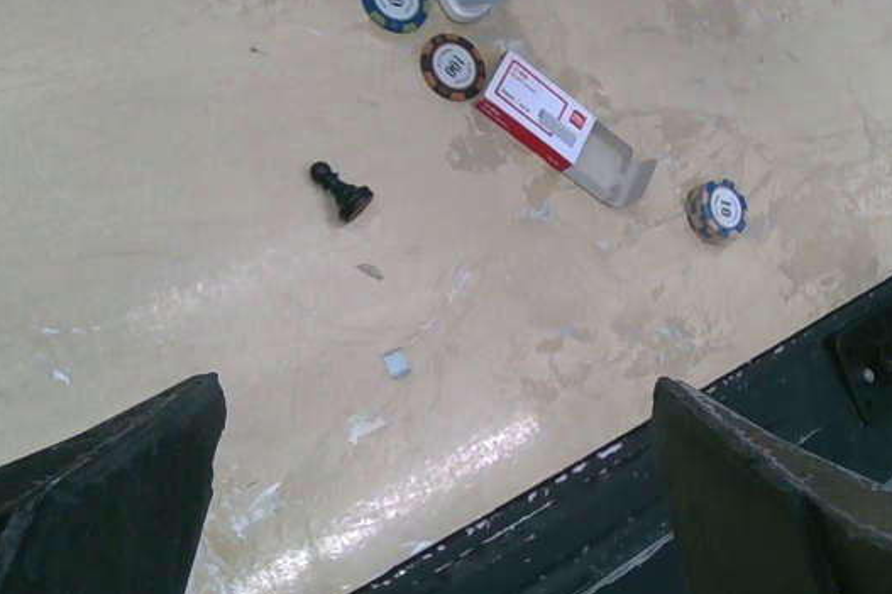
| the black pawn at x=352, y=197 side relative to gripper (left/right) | Left |
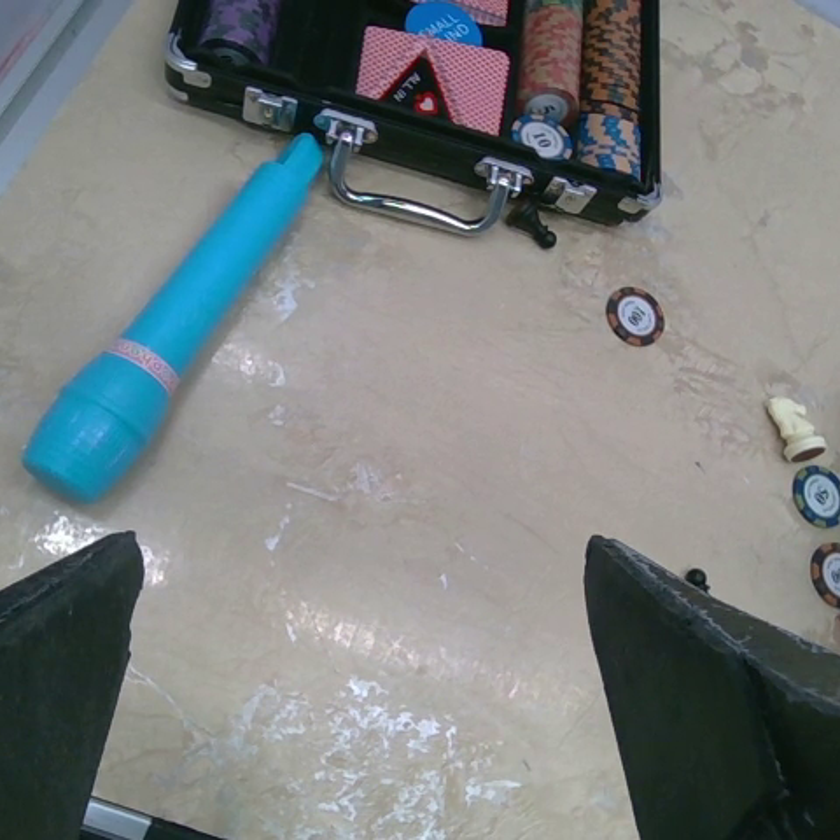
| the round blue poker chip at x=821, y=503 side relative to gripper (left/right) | Right |
